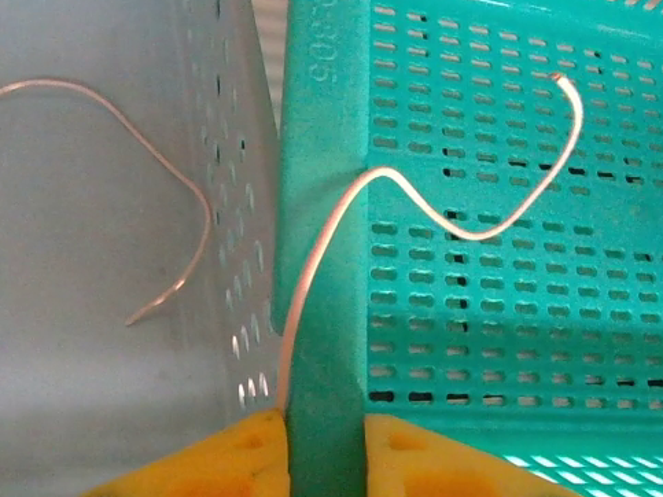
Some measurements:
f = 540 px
Prompt: Suppose you drive the end effector forward by 10 inches. Would you still come up short of the teal basket at pixel (590, 326)?
Response: No

Prompt: How far apart sideways are the gripper tips and the teal basket at pixel (590, 326), and in what direction? [inches] Tell me briefly.
Response: 4.5 inches right, roughly.

